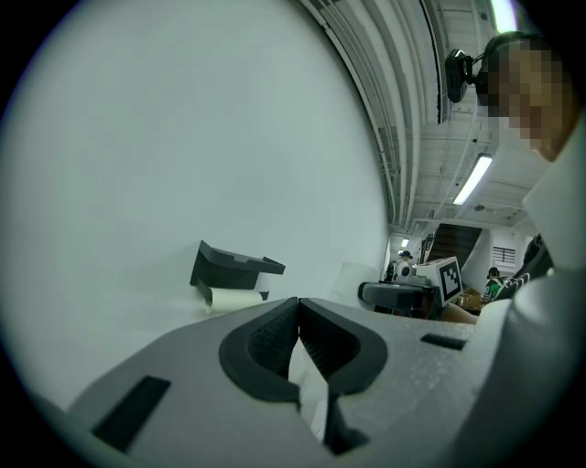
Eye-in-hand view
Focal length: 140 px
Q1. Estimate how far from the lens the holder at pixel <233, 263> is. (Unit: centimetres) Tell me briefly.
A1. The camera is separated from the holder at pixel <233, 263> by 21.0 cm.

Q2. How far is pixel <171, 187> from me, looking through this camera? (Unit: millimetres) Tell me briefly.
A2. Relative to the camera, pixel <171, 187> sits at a depth of 193 mm.

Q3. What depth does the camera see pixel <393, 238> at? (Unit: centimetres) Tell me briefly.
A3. The estimated depth of pixel <393, 238> from the camera is 420.8 cm.

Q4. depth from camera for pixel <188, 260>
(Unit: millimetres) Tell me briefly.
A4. From where the picture was taken, pixel <188, 260> is about 230 mm away.

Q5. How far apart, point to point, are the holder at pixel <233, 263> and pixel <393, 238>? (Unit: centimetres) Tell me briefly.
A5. Measured in 3D, the distance from the holder at pixel <233, 263> to pixel <393, 238> is 534.0 cm.

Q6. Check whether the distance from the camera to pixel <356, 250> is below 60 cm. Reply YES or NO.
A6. NO

